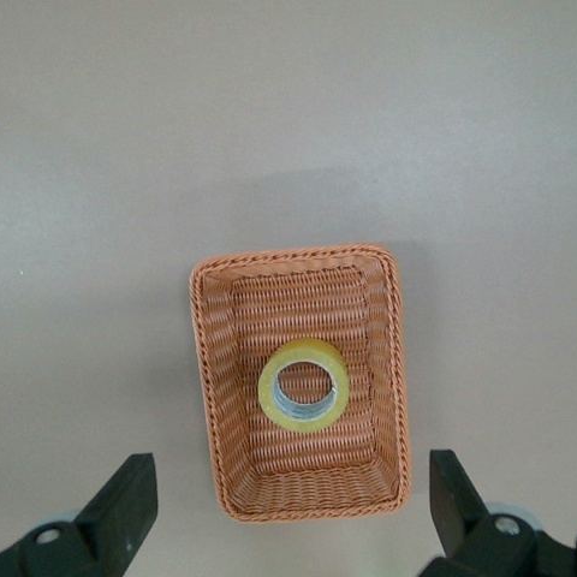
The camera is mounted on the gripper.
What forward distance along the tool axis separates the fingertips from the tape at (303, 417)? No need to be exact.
The tape at (303, 417) is 41 cm ahead.

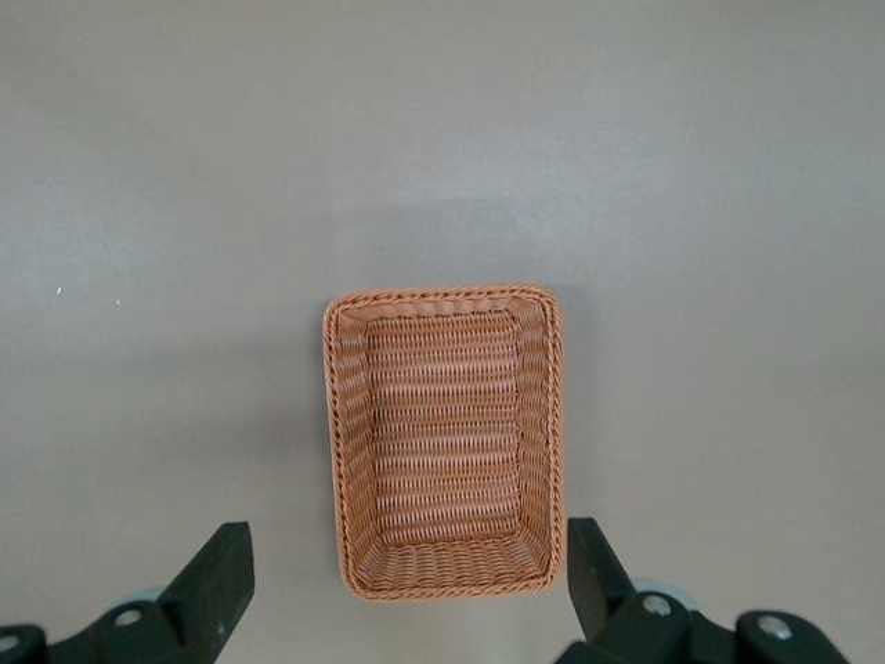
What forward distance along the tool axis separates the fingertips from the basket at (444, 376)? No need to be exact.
The basket at (444, 376) is 44 cm ahead.

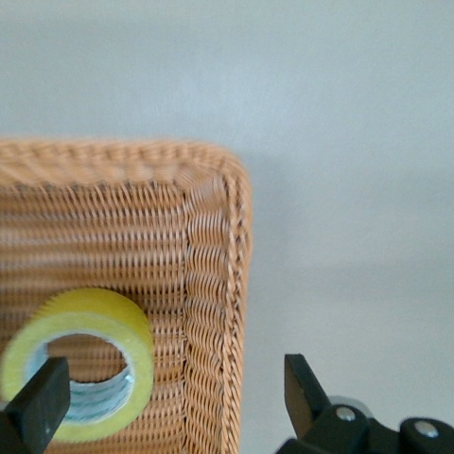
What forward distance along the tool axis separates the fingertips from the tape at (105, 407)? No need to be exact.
The tape at (105, 407) is 12 cm ahead.

